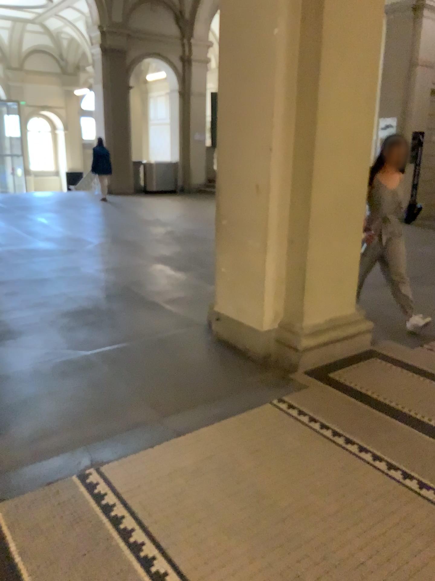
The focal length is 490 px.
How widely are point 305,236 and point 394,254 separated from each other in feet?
3.85

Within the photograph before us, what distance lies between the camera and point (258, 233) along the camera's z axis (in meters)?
3.17

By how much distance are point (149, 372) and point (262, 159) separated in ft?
5.02

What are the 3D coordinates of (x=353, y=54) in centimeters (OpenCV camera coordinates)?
(81, -140, 292)

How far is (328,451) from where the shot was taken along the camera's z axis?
7.57 feet

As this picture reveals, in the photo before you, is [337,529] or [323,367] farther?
[323,367]

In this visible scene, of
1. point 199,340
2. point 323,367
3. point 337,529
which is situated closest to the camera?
point 337,529

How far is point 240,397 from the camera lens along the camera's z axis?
2.84 m

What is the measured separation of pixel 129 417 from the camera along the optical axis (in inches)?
102

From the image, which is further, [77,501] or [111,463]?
[111,463]

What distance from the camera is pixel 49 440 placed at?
2.38 meters

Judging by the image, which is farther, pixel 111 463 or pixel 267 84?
pixel 267 84

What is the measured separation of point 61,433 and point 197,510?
891 millimetres

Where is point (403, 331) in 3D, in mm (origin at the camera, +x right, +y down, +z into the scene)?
(1469, 338, 3869)

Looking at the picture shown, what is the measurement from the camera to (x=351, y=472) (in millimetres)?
2160

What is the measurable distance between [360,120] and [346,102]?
0.54ft

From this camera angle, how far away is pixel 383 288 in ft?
15.7

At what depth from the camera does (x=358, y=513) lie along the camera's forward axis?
1.92 metres

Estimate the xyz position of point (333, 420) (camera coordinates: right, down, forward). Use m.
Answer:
(0.61, 0.69, 2.58)

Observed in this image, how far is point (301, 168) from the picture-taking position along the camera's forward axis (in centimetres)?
306

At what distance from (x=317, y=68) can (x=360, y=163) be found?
667 millimetres

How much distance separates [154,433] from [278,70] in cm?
217

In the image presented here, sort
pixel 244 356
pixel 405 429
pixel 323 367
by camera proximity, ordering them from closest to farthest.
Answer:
pixel 405 429 → pixel 323 367 → pixel 244 356
